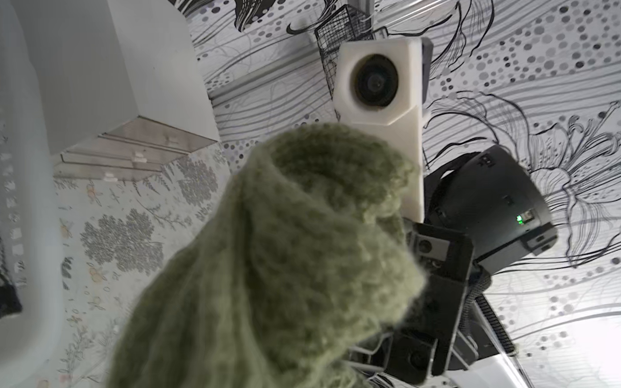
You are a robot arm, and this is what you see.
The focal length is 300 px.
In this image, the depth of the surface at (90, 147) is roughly 28.9 centimeters.
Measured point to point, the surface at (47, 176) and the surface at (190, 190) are 40.3 centimeters apart.
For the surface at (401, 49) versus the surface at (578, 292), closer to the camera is the surface at (401, 49).
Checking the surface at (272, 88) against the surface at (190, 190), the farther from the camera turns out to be the surface at (272, 88).
